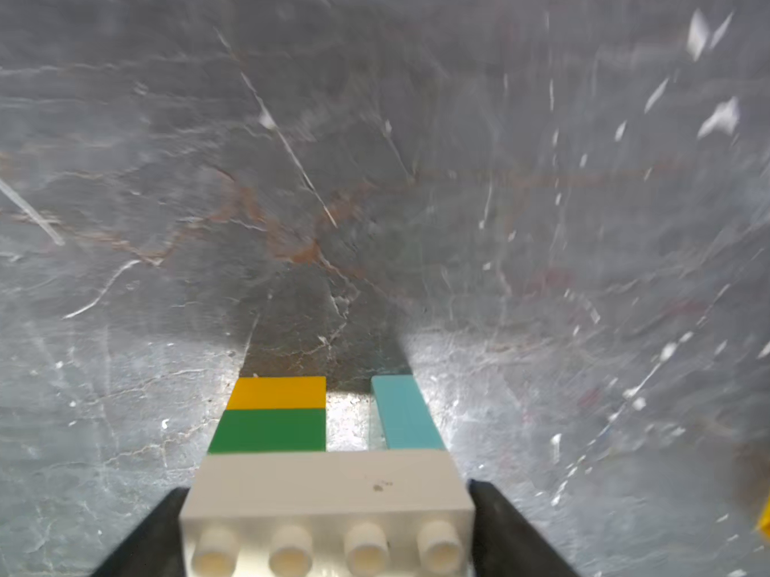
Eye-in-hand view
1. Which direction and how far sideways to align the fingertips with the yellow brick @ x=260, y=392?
2.3 centimetres to the left.
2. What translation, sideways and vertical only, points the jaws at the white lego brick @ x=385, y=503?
1.2 centimetres to the right, 1.3 centimetres up.
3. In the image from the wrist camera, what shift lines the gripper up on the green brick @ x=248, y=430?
2.4 centimetres to the left, 0.6 centimetres up.
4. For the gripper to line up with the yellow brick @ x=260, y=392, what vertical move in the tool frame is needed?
0.4 centimetres up.
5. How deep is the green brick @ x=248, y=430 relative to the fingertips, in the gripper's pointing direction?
2.0 centimetres.
